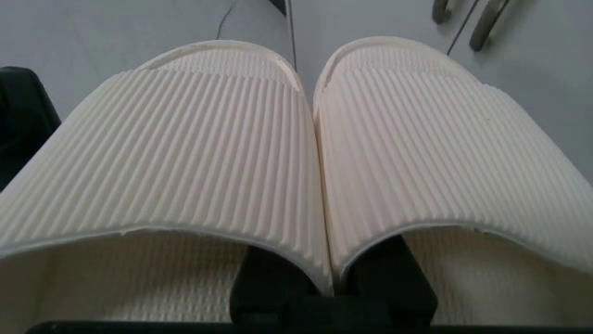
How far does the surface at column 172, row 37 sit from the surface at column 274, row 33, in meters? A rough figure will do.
Around 0.42 m, point to point.
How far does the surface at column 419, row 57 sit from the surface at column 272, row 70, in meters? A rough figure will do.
Around 0.08 m, point to point.
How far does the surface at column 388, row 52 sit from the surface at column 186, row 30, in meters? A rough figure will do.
Around 1.25 m, point to point.
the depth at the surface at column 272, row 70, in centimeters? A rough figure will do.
The surface at column 272, row 70 sits about 16 cm away.
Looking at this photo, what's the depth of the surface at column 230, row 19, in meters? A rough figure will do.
Maybe 1.19 m.
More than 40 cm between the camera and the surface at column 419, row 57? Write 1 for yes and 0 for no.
0
